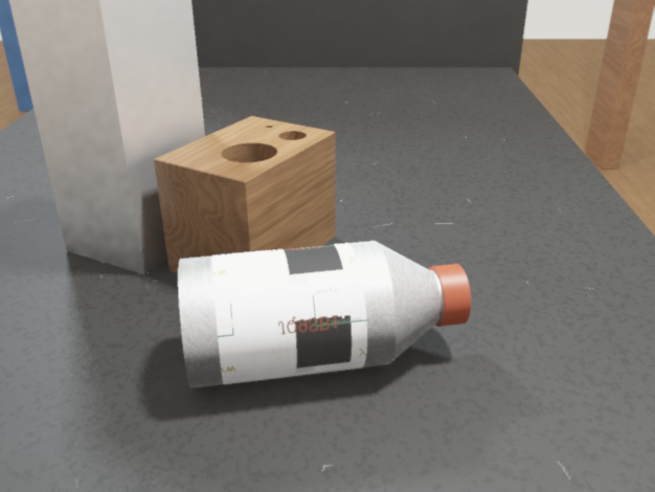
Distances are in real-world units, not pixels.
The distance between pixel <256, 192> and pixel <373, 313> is 10.5 cm.
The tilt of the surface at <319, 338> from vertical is 9 degrees.
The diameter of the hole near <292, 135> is 1.8 cm.
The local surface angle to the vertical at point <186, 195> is 0 degrees.
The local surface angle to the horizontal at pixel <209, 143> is 0 degrees.
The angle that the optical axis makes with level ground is 29 degrees.
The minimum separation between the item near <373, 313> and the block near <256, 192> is 2.9 cm.
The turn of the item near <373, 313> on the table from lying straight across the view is 10 degrees.
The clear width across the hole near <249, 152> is 3.3 cm.
